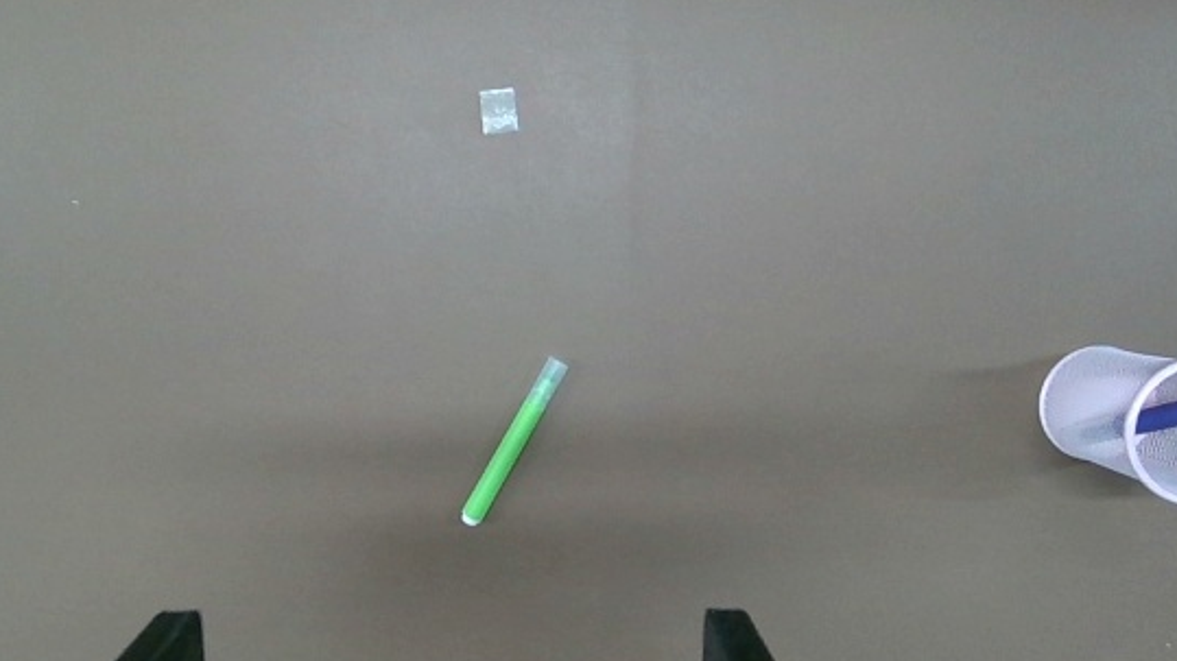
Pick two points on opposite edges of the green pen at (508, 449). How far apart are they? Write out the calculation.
Real size ~ 13.2 cm
Opposite edges: (466, 524), (561, 360)
Size in the image = sqrt((561 - 466)**2 + (524 - 360)**2) = 190 px
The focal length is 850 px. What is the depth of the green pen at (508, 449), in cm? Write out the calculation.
Distance = focal length * real size / size in the image = 850 * 13.2 / 190 = 59.1 cm
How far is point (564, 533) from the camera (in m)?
0.60
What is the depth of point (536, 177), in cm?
57.5
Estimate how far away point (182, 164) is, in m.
0.58
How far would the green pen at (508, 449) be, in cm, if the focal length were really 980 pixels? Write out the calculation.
Distance = focal length * real size / size in the image = 980 * 13.2 / 190 = 68.1 cm
